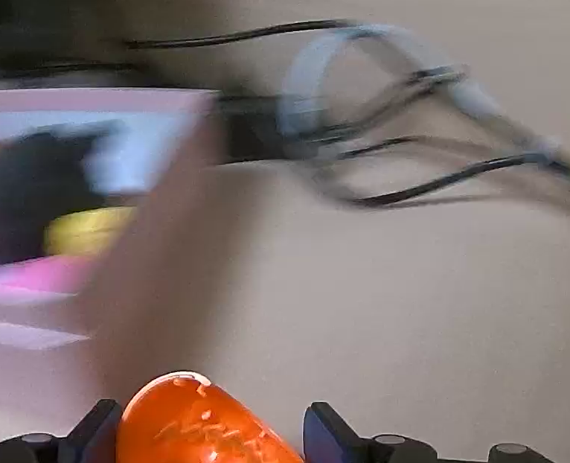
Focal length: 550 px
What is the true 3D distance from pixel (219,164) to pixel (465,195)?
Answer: Straight line: 166 millimetres.
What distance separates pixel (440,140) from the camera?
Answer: Around 390 millimetres.
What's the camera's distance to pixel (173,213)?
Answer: 263 millimetres from the camera.
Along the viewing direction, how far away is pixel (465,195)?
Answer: I'd estimate 356 millimetres.
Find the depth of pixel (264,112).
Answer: The depth is 358 millimetres.
